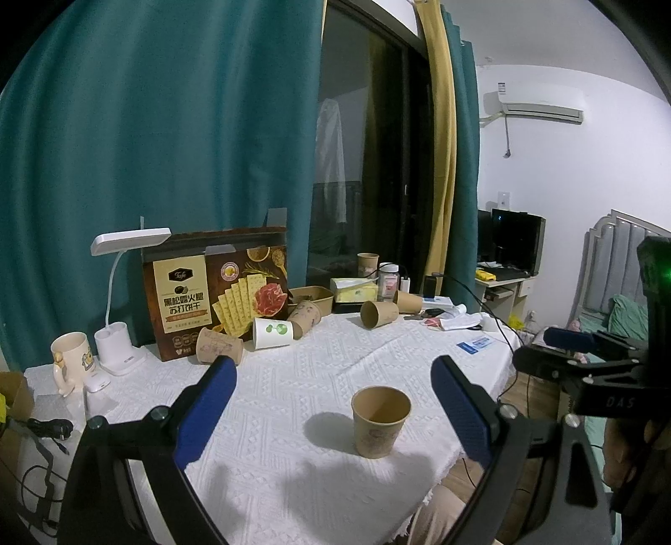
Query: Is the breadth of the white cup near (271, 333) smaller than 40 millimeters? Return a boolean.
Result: False
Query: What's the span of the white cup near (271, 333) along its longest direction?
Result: 87 millimeters
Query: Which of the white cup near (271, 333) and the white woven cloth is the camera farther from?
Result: The white cup
